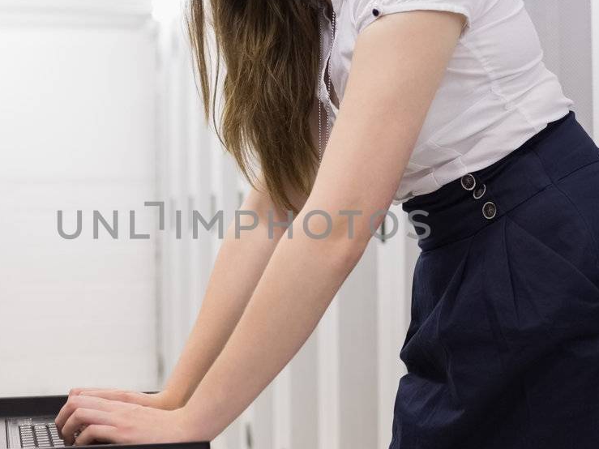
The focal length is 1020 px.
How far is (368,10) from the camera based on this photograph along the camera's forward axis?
3.50 feet

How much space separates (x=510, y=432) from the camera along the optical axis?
112cm

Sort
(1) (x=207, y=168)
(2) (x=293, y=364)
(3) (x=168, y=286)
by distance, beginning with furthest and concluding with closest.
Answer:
(3) (x=168, y=286), (1) (x=207, y=168), (2) (x=293, y=364)

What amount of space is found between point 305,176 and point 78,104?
21.9 feet

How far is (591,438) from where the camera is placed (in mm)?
1105

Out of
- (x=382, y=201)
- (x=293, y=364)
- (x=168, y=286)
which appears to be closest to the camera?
(x=382, y=201)

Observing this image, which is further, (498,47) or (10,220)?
(10,220)

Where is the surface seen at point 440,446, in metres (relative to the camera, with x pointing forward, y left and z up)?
(1.13, -0.15, -0.24)

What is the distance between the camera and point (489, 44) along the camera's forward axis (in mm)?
1118

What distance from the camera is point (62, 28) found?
25.6ft

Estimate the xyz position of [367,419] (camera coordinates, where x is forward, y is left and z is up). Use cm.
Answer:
(299, -20, -57)

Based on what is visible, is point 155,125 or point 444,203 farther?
point 155,125

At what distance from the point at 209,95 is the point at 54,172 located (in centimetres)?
657

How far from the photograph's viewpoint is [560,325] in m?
1.08

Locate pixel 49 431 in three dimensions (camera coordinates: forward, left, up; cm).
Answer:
(127, 31, -26)

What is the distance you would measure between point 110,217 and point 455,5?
7161 millimetres

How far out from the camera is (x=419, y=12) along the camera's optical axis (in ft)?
3.42

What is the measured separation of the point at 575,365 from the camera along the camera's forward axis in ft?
3.58

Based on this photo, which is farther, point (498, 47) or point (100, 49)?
point (100, 49)

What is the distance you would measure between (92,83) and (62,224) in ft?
3.73

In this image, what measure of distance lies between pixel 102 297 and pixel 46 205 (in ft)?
2.68

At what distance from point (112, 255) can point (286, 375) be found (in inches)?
160

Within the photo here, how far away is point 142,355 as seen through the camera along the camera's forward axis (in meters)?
7.79
